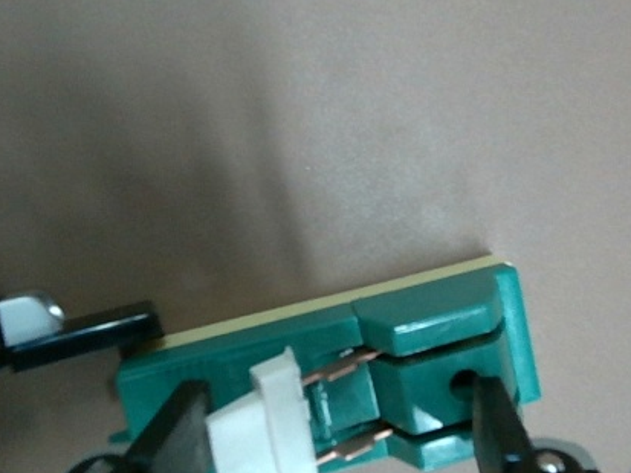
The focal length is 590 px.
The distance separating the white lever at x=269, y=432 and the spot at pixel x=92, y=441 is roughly 7.6 centimetres.
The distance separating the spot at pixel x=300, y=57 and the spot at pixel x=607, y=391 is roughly 16.1 centimetres.
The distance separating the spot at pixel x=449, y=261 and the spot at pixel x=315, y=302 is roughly 4.8 centimetres.
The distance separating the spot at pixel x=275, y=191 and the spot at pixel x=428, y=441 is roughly 8.8 centimetres.
